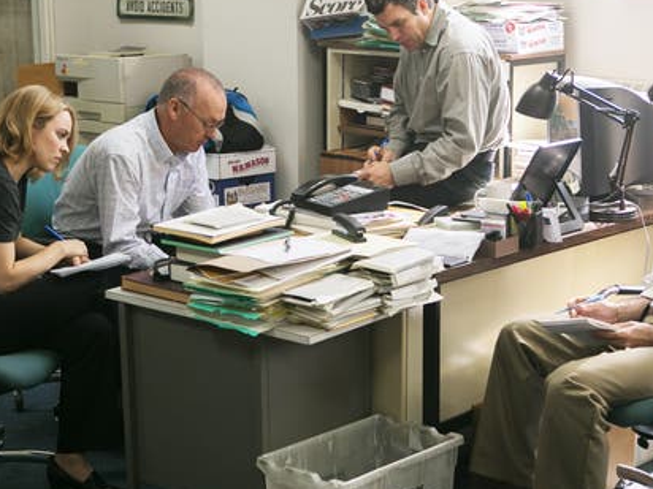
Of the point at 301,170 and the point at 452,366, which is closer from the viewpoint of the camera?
the point at 452,366

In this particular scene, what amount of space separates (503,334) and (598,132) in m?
0.88

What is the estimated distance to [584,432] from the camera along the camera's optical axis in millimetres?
3041

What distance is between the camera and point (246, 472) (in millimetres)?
3198

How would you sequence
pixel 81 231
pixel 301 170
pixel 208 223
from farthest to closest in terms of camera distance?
pixel 301 170, pixel 81 231, pixel 208 223

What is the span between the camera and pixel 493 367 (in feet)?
11.1

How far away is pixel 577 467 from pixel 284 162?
2944 mm

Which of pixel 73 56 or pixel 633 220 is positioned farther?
pixel 73 56

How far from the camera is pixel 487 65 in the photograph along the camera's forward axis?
4.32m

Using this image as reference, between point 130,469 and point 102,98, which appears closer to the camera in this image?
point 130,469

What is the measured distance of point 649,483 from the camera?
349 centimetres

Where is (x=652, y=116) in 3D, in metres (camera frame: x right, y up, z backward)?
(1.03, 0.41, -4.08)

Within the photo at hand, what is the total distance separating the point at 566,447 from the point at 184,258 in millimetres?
1044

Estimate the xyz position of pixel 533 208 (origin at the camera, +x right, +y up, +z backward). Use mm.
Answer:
(578, 102, -3605)

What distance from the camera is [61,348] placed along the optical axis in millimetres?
3559

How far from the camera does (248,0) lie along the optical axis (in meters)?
5.67

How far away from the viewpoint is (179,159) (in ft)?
12.9

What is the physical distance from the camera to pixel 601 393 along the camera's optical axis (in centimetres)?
307

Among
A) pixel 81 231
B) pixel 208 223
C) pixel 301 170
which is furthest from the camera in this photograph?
pixel 301 170

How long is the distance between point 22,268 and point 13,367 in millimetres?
269

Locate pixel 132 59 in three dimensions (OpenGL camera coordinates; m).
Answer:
(-0.87, 0.83, -5.80)

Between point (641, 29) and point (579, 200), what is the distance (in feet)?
4.44

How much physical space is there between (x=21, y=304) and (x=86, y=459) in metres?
0.56
